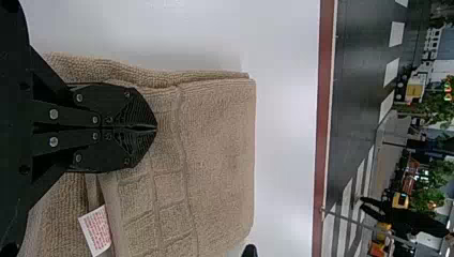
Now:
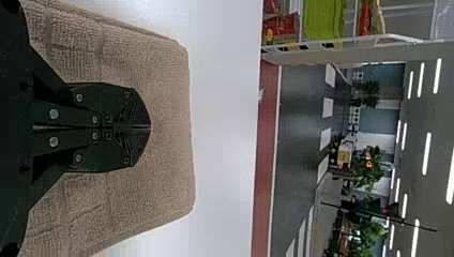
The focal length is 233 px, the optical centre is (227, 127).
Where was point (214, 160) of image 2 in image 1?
[281, 95]
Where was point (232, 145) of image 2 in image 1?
[298, 79]
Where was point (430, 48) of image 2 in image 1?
out of view
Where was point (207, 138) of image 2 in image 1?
[272, 73]
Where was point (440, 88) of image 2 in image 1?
out of view
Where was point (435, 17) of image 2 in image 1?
out of view
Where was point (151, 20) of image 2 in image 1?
out of view
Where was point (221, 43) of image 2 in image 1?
out of view
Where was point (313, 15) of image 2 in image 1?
out of view
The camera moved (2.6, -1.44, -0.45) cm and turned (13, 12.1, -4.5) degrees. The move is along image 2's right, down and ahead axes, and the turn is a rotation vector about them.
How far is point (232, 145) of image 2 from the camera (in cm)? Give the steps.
Same point in image 1: (298, 79)
Lens distortion: small
With the camera's turn undone = (298, 79) rotated by (-13, -12.1, 4.5) degrees = (247, 137)
Disparity in x = 247 - 232 = 15 px
Pixels from centre = 247 - 227 = 20 px
Depth = (focal length · move right - pixels from centre · move ahead) / disparity = (233 · 2.6 - 20 · (-0.45)) / 15 = (605.8 - (-9)) / 15 = 614.8 / 15 = 41.0 cm
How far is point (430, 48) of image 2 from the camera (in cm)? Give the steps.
Same point in image 1: out of view, so can't triangulate
Depth ≈ 179.8 cm
